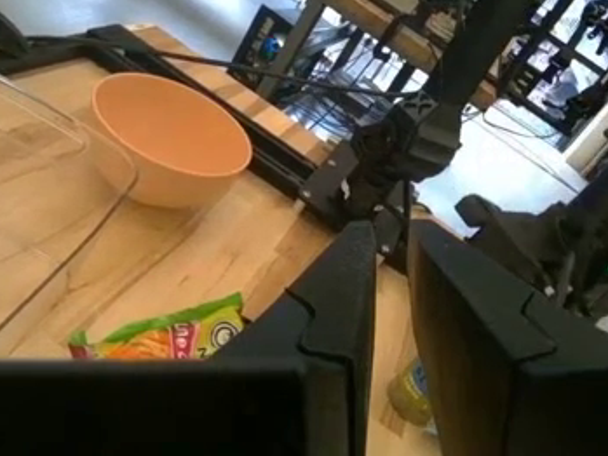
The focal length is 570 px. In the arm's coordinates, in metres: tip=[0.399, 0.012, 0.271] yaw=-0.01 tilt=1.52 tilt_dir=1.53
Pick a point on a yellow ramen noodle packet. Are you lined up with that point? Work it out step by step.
Yellow ramen noodle packet: pixel (190, 333)
Spot straight below the gripper: below the image
Gap right in the image ≈ 0.002 m
Gap up in the image ≈ 0.196 m
Image right, in the arm's axes = (cos(yaw), sin(yaw)) = (cos(-0.01), sin(-0.01)) = (1.000, -0.010)
Image up, in the arm's axes = (-sin(yaw), cos(yaw)) = (0.010, 1.000)
Move = gap right × image right + gap up × image up = 0.002 × (1.000, -0.010) + 0.196 × (0.010, 1.000) = (0.004, 0.196) m
New position = tip + move = (0.399, 0.012) + (0.004, 0.196) = (0.403, 0.208) m
Length of the move = √(0.004² + 0.196²) = 0.196 m
Lined up (within 0.02 m)? 0.196 ≥ 0.02, so no
